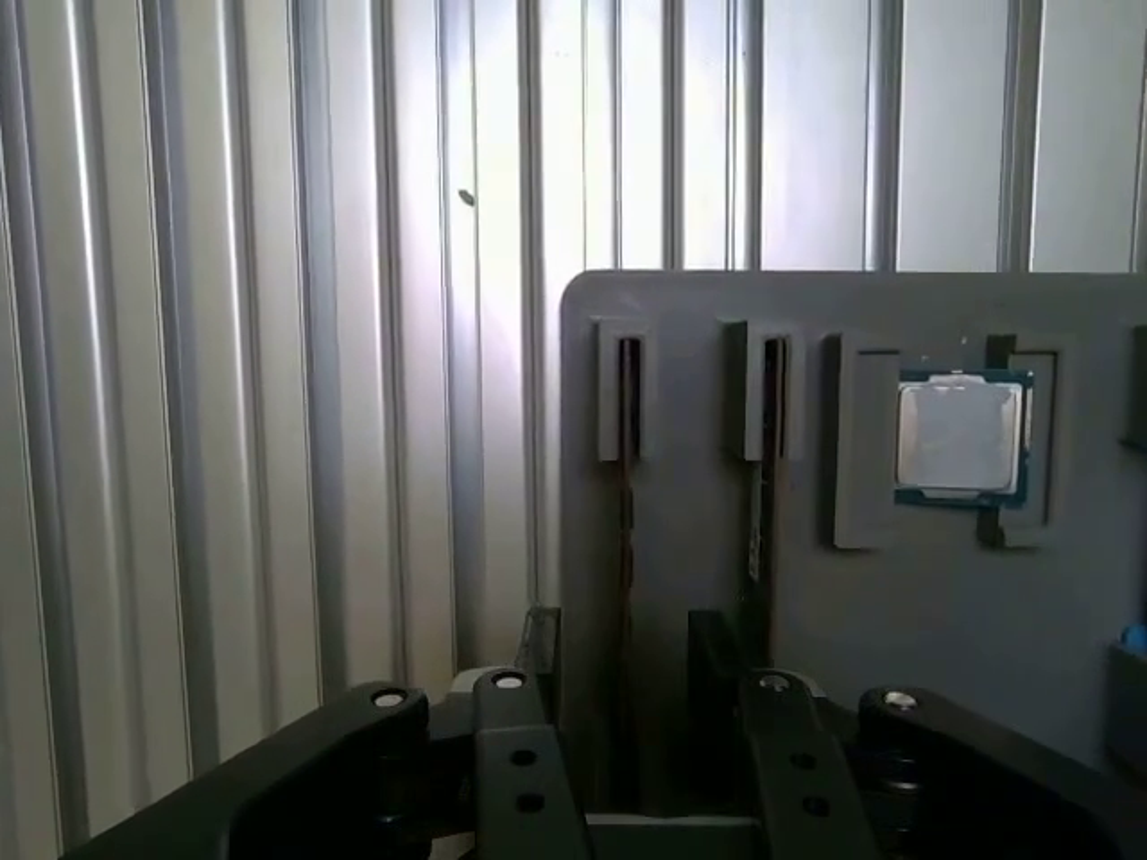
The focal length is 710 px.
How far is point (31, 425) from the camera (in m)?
0.200
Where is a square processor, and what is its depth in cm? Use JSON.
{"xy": [961, 420], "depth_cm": 18.9}
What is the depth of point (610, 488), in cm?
19.6
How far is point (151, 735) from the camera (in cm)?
20.9
